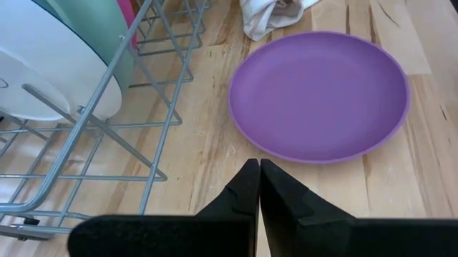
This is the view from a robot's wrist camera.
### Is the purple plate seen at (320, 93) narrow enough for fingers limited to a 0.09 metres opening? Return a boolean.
False

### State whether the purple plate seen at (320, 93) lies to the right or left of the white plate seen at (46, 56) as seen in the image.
Right

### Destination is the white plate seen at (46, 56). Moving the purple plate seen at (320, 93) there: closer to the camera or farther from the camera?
Closer

